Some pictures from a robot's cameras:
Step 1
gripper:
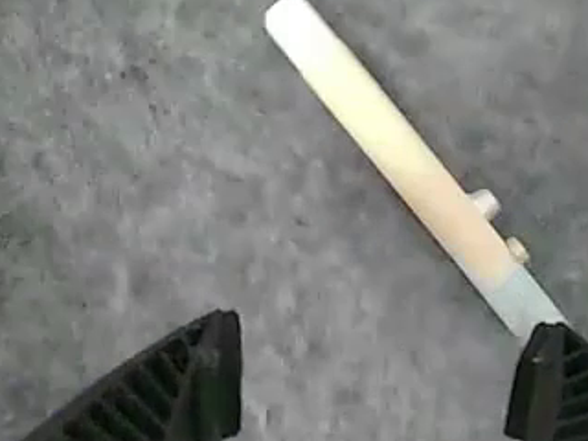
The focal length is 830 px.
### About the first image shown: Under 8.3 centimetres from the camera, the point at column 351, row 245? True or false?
false

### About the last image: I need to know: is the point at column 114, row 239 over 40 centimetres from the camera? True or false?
false

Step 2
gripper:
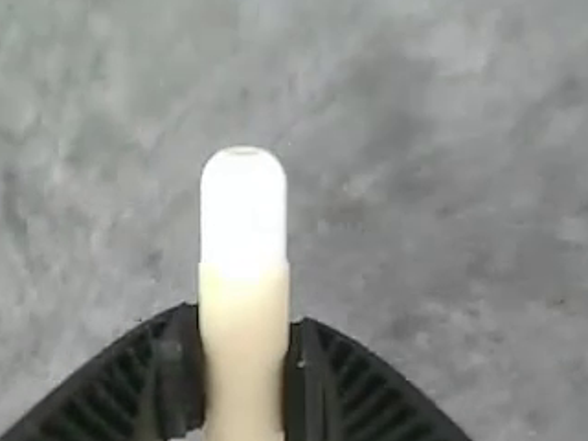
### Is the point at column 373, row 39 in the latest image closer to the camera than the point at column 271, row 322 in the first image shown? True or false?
true

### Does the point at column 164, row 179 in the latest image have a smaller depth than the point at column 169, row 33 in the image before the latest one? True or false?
true

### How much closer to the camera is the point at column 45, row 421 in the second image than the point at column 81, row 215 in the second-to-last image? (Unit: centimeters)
9.0 centimetres

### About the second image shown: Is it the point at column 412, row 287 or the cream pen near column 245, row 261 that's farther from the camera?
the point at column 412, row 287

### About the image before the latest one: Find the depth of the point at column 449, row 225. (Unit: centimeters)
19.3 centimetres

